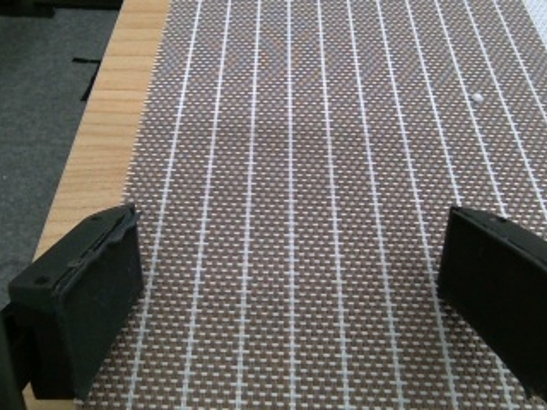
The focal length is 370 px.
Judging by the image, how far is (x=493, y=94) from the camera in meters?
0.14

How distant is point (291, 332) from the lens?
0.09 metres

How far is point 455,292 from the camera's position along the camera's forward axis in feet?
0.29

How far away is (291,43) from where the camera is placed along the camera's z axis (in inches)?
5.75

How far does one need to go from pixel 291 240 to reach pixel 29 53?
124.2cm

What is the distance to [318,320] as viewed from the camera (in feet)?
0.32

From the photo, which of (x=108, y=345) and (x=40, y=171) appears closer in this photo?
(x=108, y=345)

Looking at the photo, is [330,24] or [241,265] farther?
[330,24]

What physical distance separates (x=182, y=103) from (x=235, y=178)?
0.04 m

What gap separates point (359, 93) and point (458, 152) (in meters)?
0.04

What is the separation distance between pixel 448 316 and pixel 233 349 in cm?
5.6

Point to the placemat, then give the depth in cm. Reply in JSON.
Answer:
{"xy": [306, 171], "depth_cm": 11.7}

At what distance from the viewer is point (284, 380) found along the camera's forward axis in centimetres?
8.9

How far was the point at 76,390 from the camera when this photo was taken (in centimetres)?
6.2

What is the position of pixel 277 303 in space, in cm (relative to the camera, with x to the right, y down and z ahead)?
(0.1, 2.6, 9.7)

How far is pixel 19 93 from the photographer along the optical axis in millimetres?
959

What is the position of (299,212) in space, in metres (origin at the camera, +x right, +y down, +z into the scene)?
(0.008, 0.002, 0.111)

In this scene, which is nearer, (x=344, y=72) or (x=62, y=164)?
(x=344, y=72)
